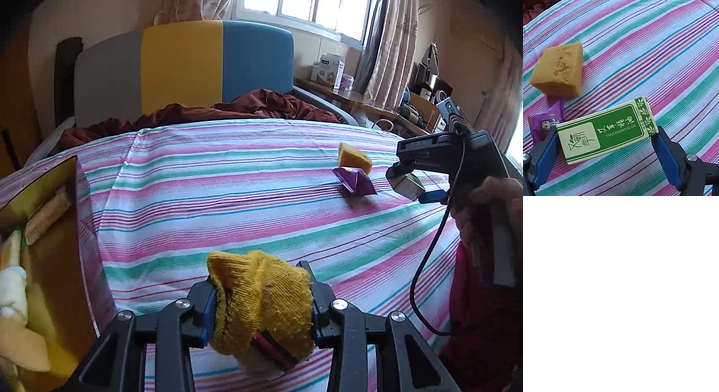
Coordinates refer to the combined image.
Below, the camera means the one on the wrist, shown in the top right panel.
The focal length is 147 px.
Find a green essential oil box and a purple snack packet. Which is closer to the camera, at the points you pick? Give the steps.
Green essential oil box: at (608, 131), depth ≈ 9.8 cm
Purple snack packet: at (547, 123), depth ≈ 14.7 cm
Comparison: 9.8 < 14.7
Answer: green essential oil box
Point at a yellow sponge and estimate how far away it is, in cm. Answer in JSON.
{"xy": [559, 70], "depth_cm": 16.9}
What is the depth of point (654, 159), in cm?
13.1
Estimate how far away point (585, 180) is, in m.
0.137
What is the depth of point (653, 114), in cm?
15.2
